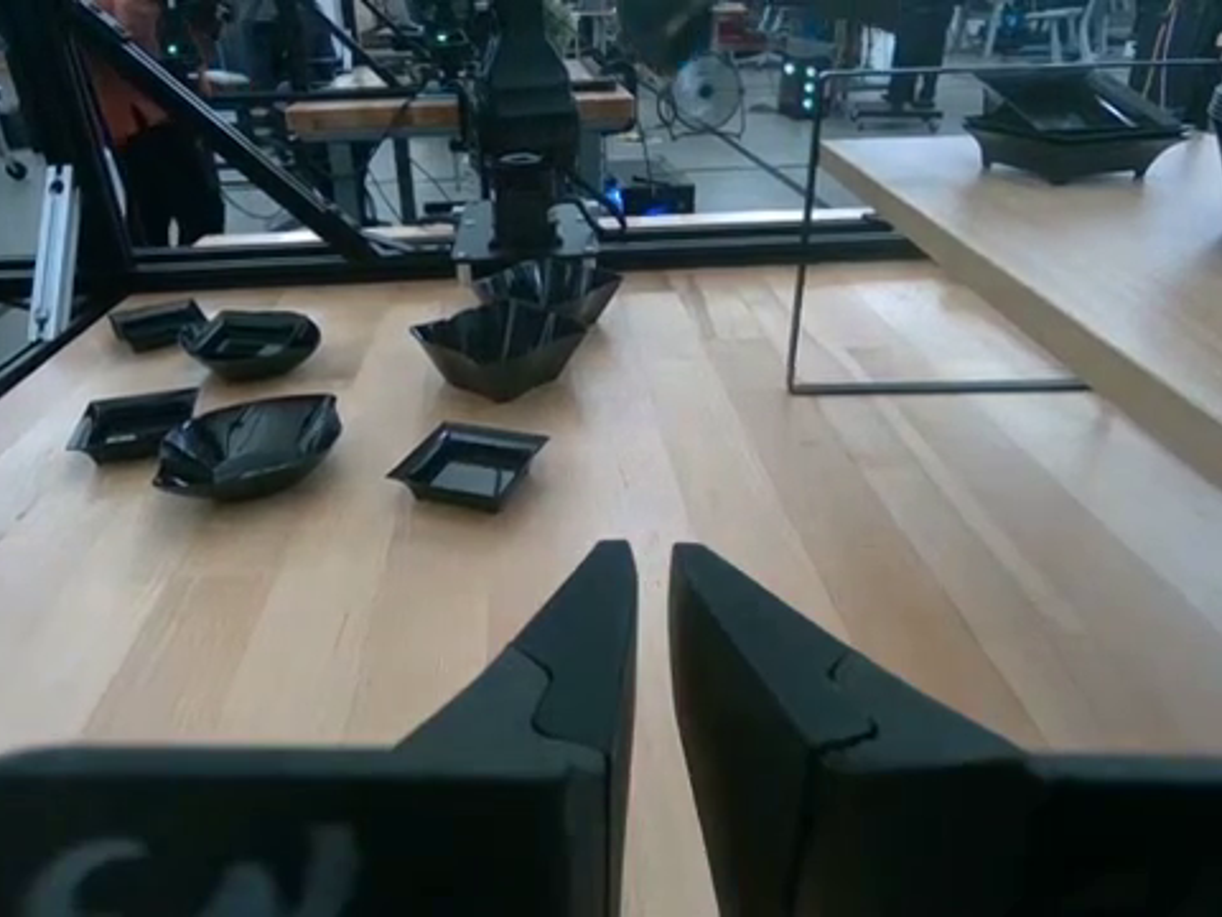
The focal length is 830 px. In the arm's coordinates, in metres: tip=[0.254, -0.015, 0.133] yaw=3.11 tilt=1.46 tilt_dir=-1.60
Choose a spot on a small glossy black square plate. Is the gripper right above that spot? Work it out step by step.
Small glossy black square plate: pixel (464, 469)
Spot straight below the gripper: below the picture
Offset right in the picture ~ -0.068 m
Offset up in the picture ~ 0.291 m
Picture right, in the arm's axes = (cos(yaw), sin(yaw)) = (cos(3.11), sin(3.11)) = (-1.000, 0.032)
Picture up, in the arm's axes = (-sin(yaw), cos(yaw)) = (-0.032, -1.000)
Move = offset right * picture right + offset up * picture up = -0.068 * (-1.000, 0.032) + 0.291 * (-0.032, -1.000) = (0.059, -0.293) m
Goal = tip + move = (0.254, -0.015) + (0.059, -0.293) = (0.313, -0.308) m
Distance to move = sqrt(0.059**2 + (-0.293)**2) = 0.299 m
Lined up (within 0.02 m)? 0.299 >= 0.02, so no
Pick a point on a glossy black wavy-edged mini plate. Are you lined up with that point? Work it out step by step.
Glossy black wavy-edged mini plate: pixel (238, 454)
Spot straight below the gripper: below the picture
Offset right in the picture ~ -0.183 m
Offset up in the picture ~ 0.290 m
Picture right, in the arm's axes = (cos(yaw), sin(yaw)) = (cos(3.11), sin(3.11)) = (-1.000, 0.032)
Picture up, in the arm's axes = (-sin(yaw), cos(yaw)) = (-0.032, -1.000)
Move = offset right * picture right + offset up * picture up = -0.183 * (-1.000, 0.032) + 0.290 * (-0.032, -1.000) = (0.174, -0.296) m
Goal = tip + move = (0.254, -0.015) + (0.174, -0.296) = (0.428, -0.311) m
Distance to move = sqrt(0.174**2 + (-0.296)**2) = 0.343 m
Lined up (within 0.02 m)? 0.343 >= 0.02, so no
